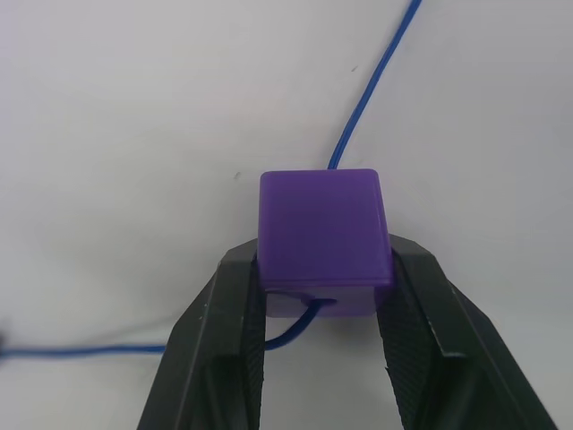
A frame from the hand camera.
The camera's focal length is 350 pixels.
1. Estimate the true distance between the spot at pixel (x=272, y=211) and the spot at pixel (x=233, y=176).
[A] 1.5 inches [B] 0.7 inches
[A] 1.5 inches
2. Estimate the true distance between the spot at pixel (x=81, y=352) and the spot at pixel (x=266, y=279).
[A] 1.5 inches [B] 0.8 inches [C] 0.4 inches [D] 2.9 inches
[D] 2.9 inches
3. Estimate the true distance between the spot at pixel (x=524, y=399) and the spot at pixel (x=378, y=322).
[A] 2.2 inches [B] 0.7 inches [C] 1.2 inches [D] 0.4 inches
[C] 1.2 inches
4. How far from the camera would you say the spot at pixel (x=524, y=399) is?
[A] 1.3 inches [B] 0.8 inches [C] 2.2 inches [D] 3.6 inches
[C] 2.2 inches
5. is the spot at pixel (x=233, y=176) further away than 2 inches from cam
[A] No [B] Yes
[B] Yes
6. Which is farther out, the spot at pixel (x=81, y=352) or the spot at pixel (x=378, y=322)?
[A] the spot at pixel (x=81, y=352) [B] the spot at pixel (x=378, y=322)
[A] the spot at pixel (x=81, y=352)
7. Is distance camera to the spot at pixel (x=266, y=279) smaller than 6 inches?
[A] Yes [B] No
[A] Yes
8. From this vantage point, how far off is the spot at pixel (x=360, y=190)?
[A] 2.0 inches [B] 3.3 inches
[B] 3.3 inches
